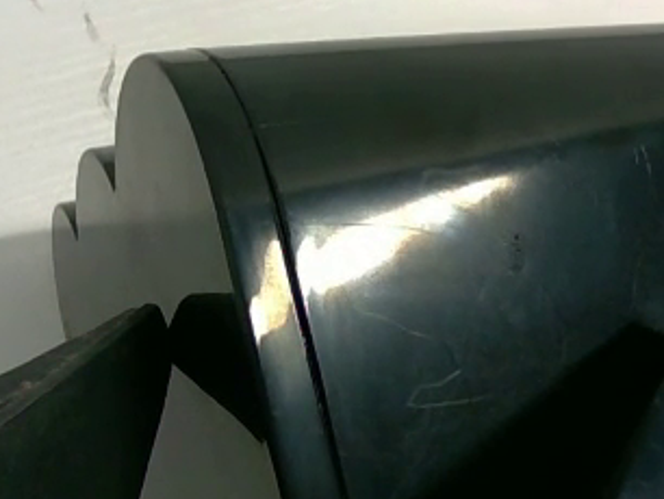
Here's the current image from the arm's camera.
(1) Which object lies further away from the lens, the spot at pixel (346,64) or the spot at pixel (298,237)?
Solution: The spot at pixel (346,64) is deeper.
(2) Which object lies further away from the lens, the spot at pixel (1,463) or the spot at pixel (359,79)?
Solution: The spot at pixel (359,79) is deeper.
(3) Need depth of the black cabinet at (573,202) from the camera. I need it in centimetres. A rough figure will do.
Solution: The camera is 14 cm from the black cabinet at (573,202).
(4) From the camera, how far is the spot at pixel (224,202), in centimetres? A rough figure will do.
Solution: The depth is 12 cm.
(5) What is the depth value of the spot at pixel (452,250), in centimetres? A rough figure will do.
Solution: Estimated at 13 cm.
